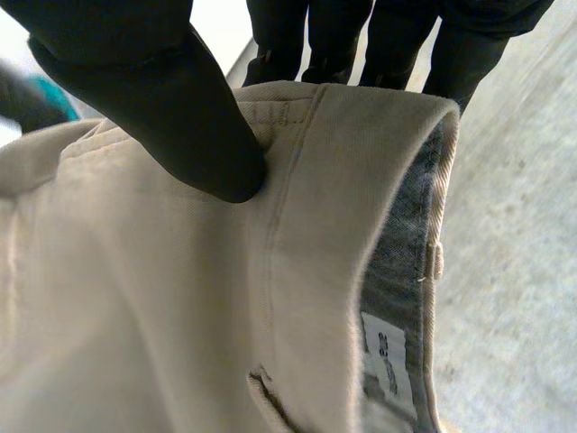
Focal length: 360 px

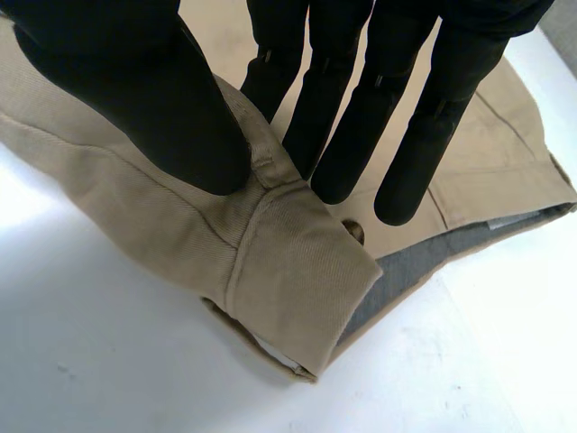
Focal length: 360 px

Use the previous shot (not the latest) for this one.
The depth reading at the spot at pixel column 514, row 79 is 62 cm.
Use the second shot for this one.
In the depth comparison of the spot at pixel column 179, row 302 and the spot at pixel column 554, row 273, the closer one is the spot at pixel column 179, row 302.
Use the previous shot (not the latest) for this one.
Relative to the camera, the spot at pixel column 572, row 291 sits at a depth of 55 cm.
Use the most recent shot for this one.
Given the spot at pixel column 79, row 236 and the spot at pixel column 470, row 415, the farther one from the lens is the spot at pixel column 470, row 415.
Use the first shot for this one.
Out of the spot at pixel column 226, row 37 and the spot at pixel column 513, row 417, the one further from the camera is the spot at pixel column 226, row 37.
